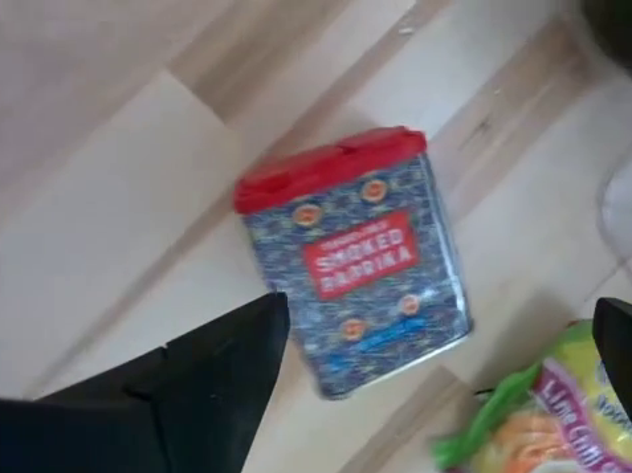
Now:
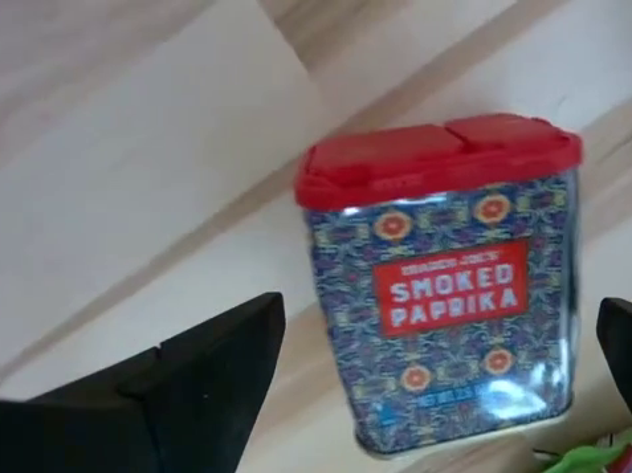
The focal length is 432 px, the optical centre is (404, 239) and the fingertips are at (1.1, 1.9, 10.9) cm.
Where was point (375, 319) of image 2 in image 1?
[311, 289]
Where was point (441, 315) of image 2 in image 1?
[358, 276]
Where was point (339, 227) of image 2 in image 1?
[270, 222]
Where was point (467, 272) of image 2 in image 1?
[368, 240]
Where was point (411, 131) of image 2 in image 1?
[311, 153]
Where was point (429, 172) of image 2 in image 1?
[324, 172]
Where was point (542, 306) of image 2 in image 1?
[429, 255]
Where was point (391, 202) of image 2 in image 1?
[302, 197]
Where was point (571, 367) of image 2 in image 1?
[465, 297]
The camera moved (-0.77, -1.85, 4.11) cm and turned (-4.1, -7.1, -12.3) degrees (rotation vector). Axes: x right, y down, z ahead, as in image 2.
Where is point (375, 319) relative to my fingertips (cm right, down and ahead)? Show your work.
Match in image 1: (311, 289)
Lens distortion: small
Without the rotation = (311, 289) rotated by (4.1, 7.1, 12.3) degrees = (361, 243)
Parallax in y = 243 - 319 = -76 px
Pixels from centre = 243 - 239 = 4 px
Depth = (focal length * move down - pixels from centre * move ahead) / parallax = (432 * (-1.85) - 4 * 4.11) / (-76) = (-799.2 - 16.44) / (-76) = -815.64 / (-76) = 10.7 cm
Right of the camera = (x - centre x) * depth / focal length = (375 - 404) * 10.7 / 432 = -0.7 cm
Down from the camera = (y - centre y) * depth / focal length = (319 - 239) * 10.7 / 432 = 2.0 cm
Offset = (right, down, depth) - fingertips = (-0.7, 2.0, 10.7) - (1.1, 1.9, 10.9) = (-1.8, 0.1, -0.2) cm
Between the fingers? yes
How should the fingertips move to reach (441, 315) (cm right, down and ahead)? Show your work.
Match in image 1: (358, 276)
Lens distortion: small
Without the rotation = (358, 276) rotated by (4.1, 7.1, 12.3) degrees = (408, 240)
Parallax in y = 240 - 315 = -75 px
Pixels from centre = 240 - 239 = 1 px
Depth = (focal length * move down - pixels from centre * move ahead) / parallax = (432 * (-1.85) - 1 * 4.11) / (-75) = (-799.2 - 4.11) / (-75) = -803.31 / (-75) = 10.7 cm
Right of the camera = (x - centre x) * depth / focal length = (441 - 404) * 10.7 / 432 = 0.9 cm
Down from the camera = (y - centre y) * depth / focal length = (315 - 239) * 10.7 / 432 = 1.9 cm
Offset = (right, down, depth) - fingertips = (0.9, 1.9, 10.7) - (1.1, 1.9, 10.9) = (-0.2, 0.0, -0.2) cm
Between the fingers? yes
